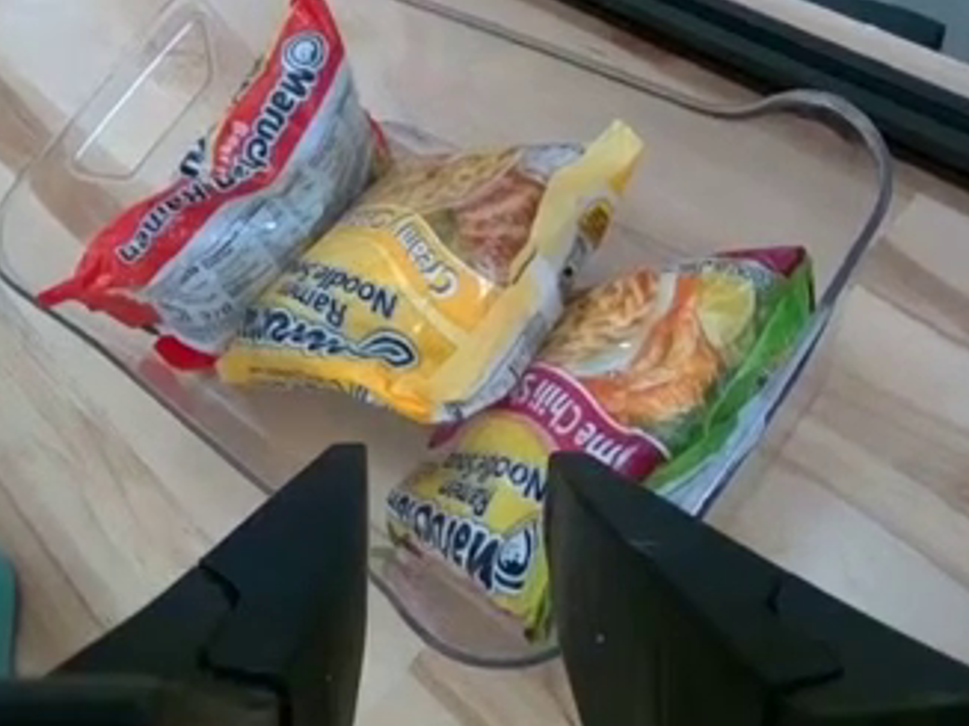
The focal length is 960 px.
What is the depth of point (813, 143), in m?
0.35
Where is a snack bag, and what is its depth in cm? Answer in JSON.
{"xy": [407, 318], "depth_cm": 29.1}
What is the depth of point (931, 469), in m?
0.29
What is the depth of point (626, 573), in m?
0.08
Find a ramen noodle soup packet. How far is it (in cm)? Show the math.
Location: (671, 339)
Edges: (456, 573), (760, 249)
Apparent size = √((760 − 456)² + (573 − 249)²) = 444 px
True size ≈ 11.4 cm
Distance from the camera = focal length × true size / apparent size = 960 × 11.4 / 444 = 24.6 cm
